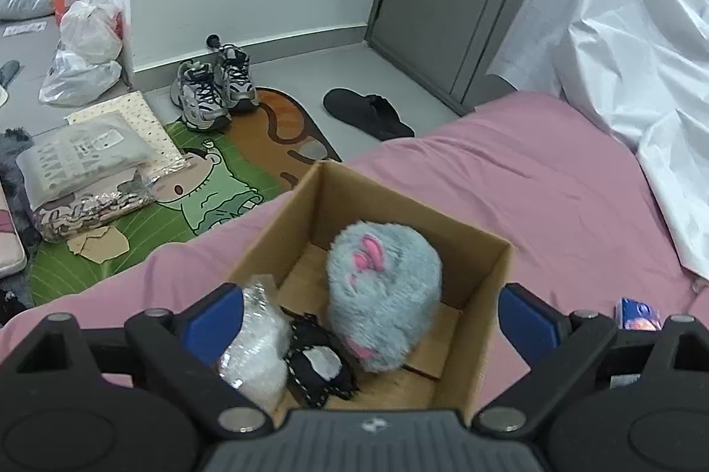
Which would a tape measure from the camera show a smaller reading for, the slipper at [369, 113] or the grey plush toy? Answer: the grey plush toy
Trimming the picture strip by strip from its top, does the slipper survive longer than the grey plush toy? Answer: no
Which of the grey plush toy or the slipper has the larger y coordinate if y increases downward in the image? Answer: the grey plush toy
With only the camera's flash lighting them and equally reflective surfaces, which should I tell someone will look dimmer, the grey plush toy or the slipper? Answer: the slipper
